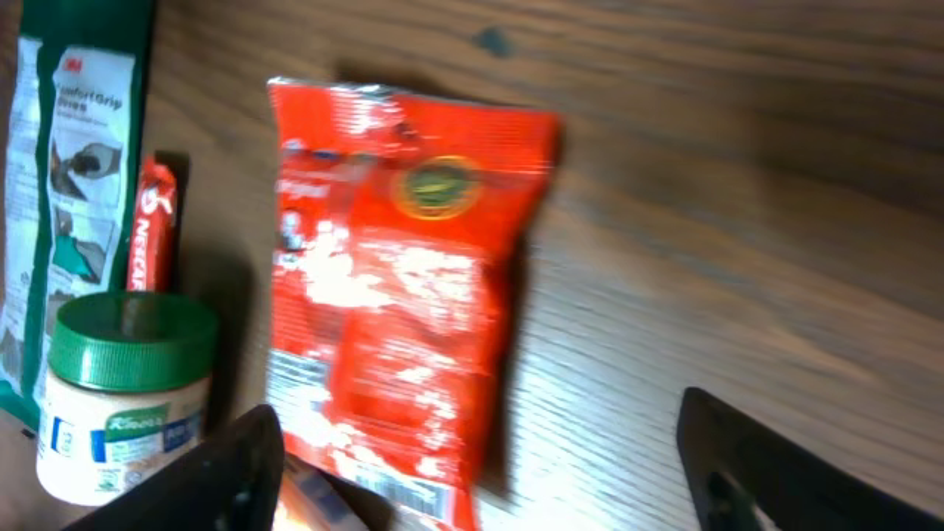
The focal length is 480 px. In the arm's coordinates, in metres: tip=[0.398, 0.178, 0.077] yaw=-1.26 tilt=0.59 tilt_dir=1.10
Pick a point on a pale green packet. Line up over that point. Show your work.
Pale green packet: at (70, 177)
Spot straight below the gripper: (570, 354)
Error right in the image ≈ -0.291 m
Error up in the image ≈ 0.077 m
Image right, in the arm's axes = (cos(yaw), sin(yaw)) = (cos(-1.26), sin(-1.26)) = (0.306, -0.952)
Image up, in the arm's axes = (-sin(yaw), cos(yaw)) = (0.952, 0.306)
Move = error right × image right + error up × image up = -0.291 × (0.306, -0.952) + 0.077 × (0.952, 0.306) = (-0.016, 0.301) m
New position = tip + move = (0.398, 0.178) + (-0.016, 0.301) = (0.382, 0.479) m
Length of the move = √((-0.016)² + 0.301²) = 0.301 m
Lined up to begin with (within 0.02 m)? 0.301 ≥ 0.02, so no
